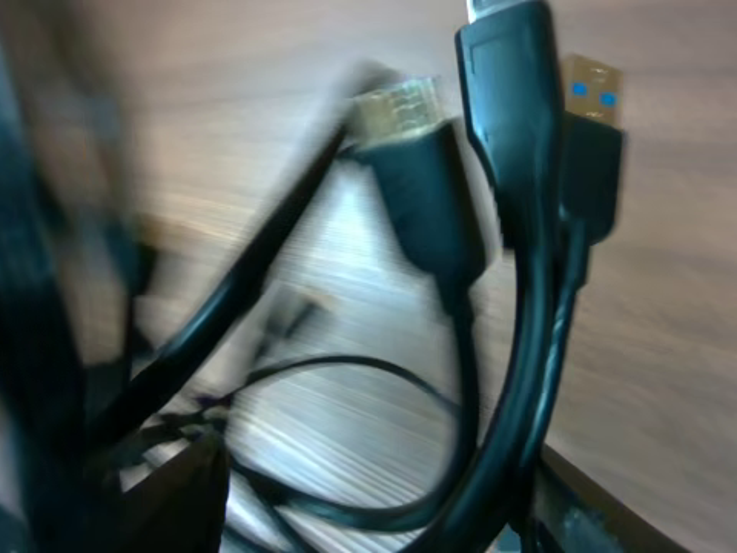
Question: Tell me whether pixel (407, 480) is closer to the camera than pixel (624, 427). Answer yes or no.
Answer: No.

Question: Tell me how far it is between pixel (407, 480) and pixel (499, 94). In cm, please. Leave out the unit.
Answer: 30.7

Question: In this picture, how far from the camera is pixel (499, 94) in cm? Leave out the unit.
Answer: 8.3

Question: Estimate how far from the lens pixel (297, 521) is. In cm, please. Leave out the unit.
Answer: 38.7

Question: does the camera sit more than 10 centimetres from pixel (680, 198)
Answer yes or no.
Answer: Yes.

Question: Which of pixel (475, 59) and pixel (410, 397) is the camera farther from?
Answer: pixel (410, 397)

